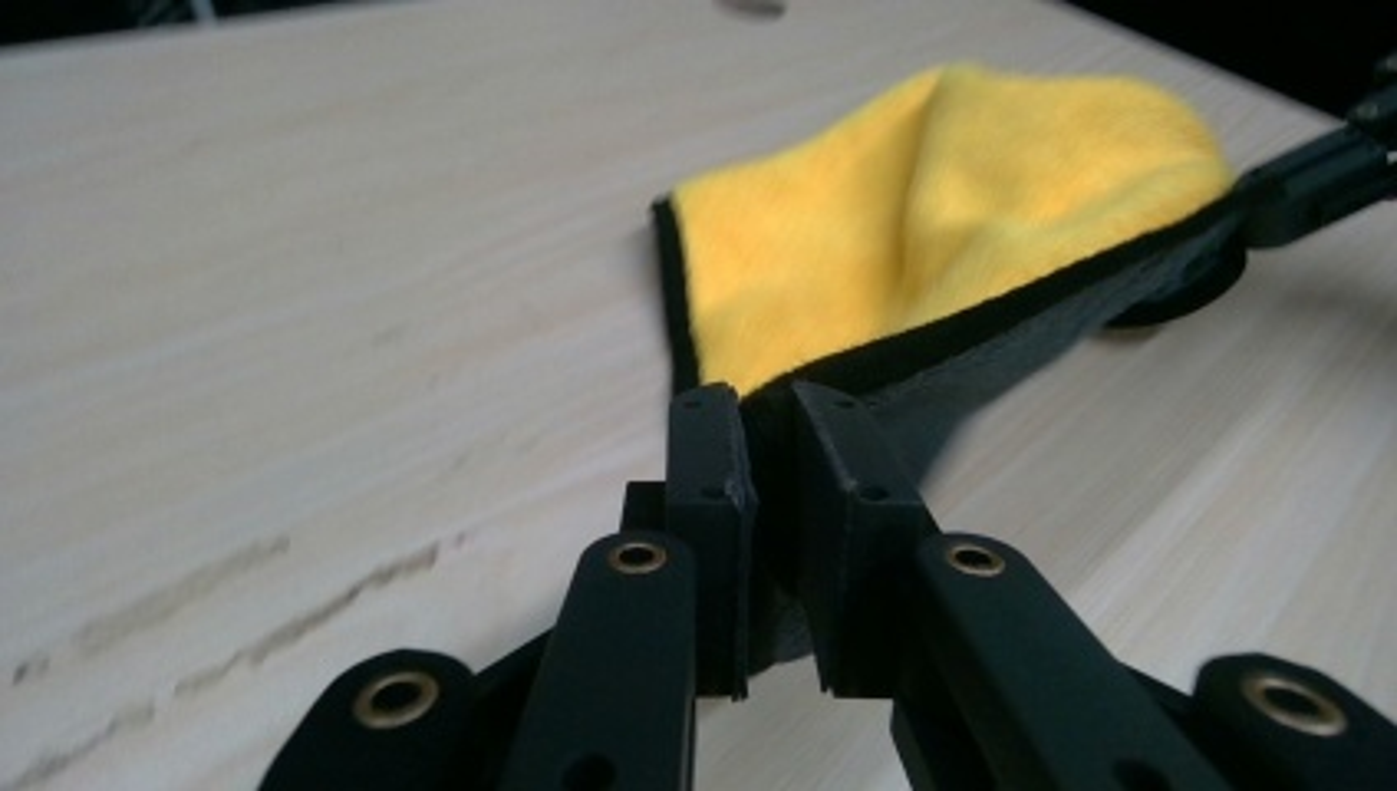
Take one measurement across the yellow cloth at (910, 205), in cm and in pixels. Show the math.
Real span ≈ 20.2 cm
Edge pixels: (689, 296), (1174, 97)
Apparent span = √((1174 − 689)² + (296 − 97)²) = 524 px
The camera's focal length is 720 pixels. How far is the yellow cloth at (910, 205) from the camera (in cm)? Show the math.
Depth = focal length × real span / apparent span = 720 × 20.2 / 524 = 27.8 cm
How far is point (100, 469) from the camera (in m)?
0.191
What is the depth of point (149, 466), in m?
0.193
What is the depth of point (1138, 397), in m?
0.261
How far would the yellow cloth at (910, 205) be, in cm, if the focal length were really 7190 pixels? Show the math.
Depth = focal length × real span / apparent span = 7190 × 20.2 / 524 = 277.2 cm
